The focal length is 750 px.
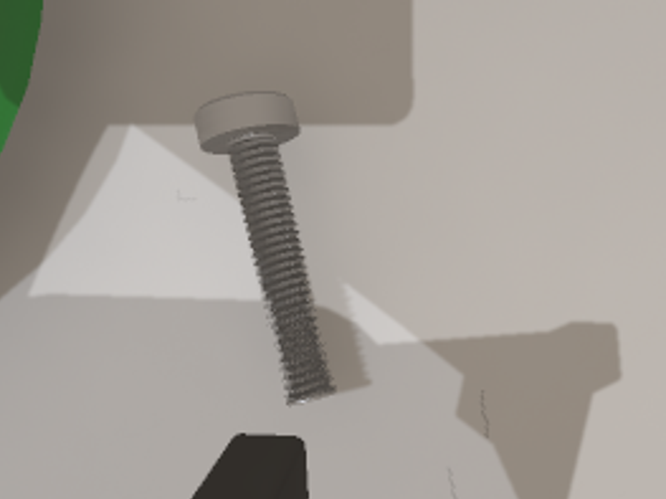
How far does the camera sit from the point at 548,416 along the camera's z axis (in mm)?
147

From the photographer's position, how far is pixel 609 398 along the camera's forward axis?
144 mm

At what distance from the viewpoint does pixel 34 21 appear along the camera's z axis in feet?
0.500

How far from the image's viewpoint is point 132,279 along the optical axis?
169 millimetres

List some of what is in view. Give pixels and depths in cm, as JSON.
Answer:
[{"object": "bolt", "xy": [269, 224], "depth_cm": 14.9}]

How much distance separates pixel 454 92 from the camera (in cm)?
15.5
